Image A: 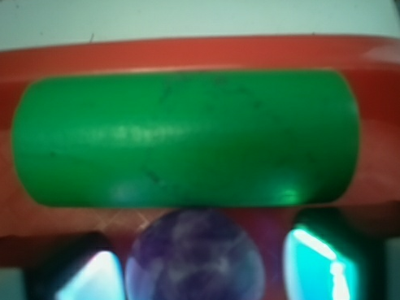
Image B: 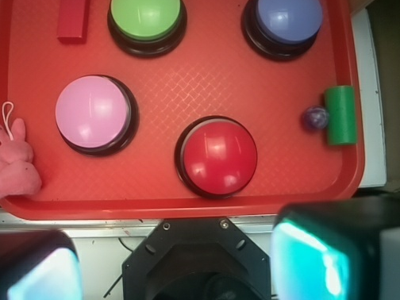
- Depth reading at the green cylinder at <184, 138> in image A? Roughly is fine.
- 0.04 metres.
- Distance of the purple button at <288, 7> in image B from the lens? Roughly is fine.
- Around 0.27 metres.
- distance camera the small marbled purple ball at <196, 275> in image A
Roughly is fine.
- Roughly 0.04 metres.
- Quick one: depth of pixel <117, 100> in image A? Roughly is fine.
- Around 0.05 metres.
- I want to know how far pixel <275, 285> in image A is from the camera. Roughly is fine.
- Approximately 0.07 metres.
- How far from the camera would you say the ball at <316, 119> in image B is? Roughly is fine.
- 0.28 metres.
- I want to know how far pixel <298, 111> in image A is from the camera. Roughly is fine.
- Somewhere near 0.04 metres.
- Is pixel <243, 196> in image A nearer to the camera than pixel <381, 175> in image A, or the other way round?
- I'd say pixel <243, 196> in image A.
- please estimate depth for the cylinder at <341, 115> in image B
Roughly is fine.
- Roughly 0.28 metres.
